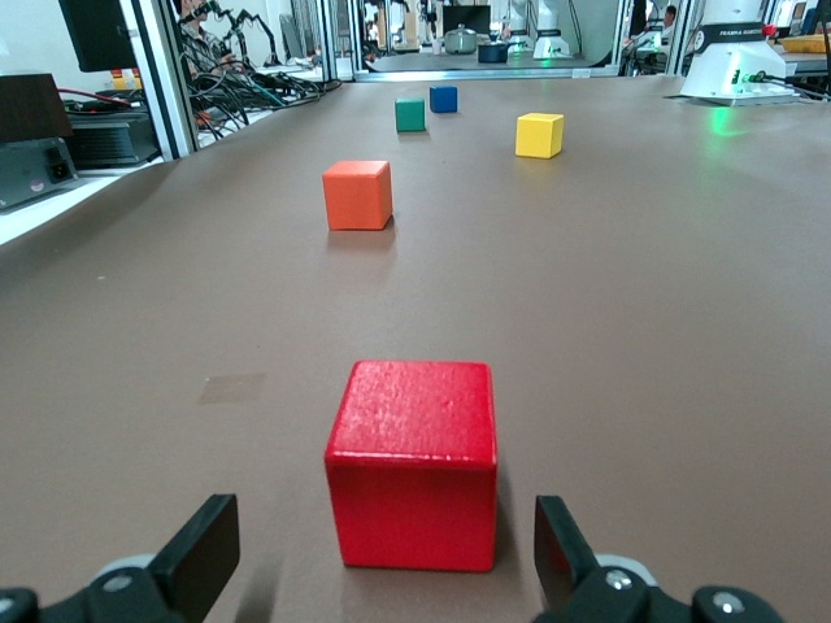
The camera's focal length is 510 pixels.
Teleop check: in the wrist view, should I jog up or down to line up with the orange block at (356,184), and how far?
Answer:
up: 0.15 m
The gripper must shift which way to line up with the orange block at (356,184), left or right?
Answer:
left
How big is the gap between the gripper tips and the red block at (410,451)?
Answer:
0.03 m
Compute the distance along the gripper's forward axis from the finger tips to the orange block at (356,184).
Answer:
0.27 m
